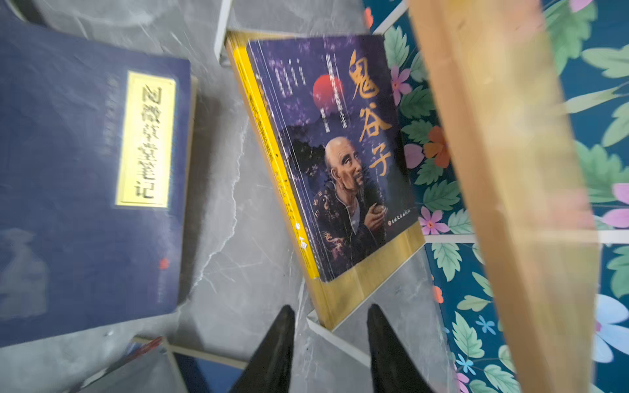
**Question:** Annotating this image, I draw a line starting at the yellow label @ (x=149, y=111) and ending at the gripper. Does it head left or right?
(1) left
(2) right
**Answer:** 2

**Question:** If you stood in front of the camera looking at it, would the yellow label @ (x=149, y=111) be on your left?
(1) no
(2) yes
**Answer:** 1

